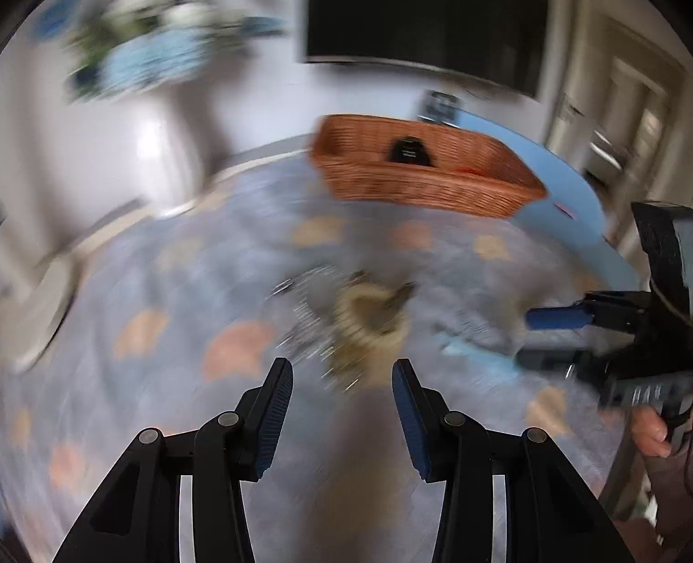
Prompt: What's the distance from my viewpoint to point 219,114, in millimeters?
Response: 323 millimeters

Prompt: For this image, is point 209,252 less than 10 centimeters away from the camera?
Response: no

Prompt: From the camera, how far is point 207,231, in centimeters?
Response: 27.3 centimeters

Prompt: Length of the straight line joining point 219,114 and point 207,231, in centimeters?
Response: 19.7 centimeters

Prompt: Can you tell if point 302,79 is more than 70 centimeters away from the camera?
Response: no

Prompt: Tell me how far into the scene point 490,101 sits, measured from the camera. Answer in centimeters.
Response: 69.4 centimeters

